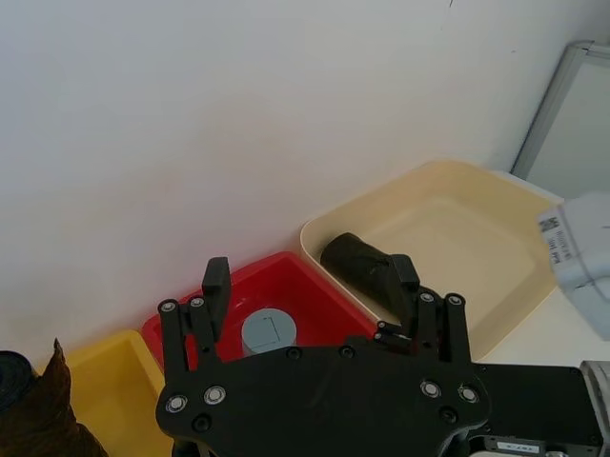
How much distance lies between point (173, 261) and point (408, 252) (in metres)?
0.334

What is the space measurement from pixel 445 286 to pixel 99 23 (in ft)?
1.530

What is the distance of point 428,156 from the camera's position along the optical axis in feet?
1.952

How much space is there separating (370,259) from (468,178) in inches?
10.37

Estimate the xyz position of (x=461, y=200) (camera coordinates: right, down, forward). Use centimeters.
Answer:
(26.4, -5.5, 63.3)

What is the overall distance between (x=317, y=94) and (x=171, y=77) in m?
0.154

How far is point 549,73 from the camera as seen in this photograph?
0.737m

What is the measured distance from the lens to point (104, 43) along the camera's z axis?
0.241m

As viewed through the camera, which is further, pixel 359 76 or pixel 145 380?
pixel 359 76

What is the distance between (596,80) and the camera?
0.713 metres

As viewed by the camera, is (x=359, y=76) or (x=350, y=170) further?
(x=350, y=170)

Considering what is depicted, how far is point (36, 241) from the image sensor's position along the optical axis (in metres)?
0.278

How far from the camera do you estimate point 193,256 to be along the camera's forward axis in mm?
386

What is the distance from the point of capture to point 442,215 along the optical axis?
24.52 inches

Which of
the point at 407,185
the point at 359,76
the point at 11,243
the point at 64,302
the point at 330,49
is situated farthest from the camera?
the point at 407,185

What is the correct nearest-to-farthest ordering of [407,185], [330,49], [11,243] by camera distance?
[11,243] < [330,49] < [407,185]

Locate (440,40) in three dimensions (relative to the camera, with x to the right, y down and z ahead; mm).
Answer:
(168, -239, 462)

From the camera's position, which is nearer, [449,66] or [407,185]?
[449,66]

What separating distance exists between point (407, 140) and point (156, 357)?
0.417m

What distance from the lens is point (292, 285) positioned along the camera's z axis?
17.62 inches

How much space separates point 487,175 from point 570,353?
276mm

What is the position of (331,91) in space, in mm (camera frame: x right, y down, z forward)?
(27, -147, 390)

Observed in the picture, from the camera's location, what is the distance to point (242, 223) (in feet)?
1.336
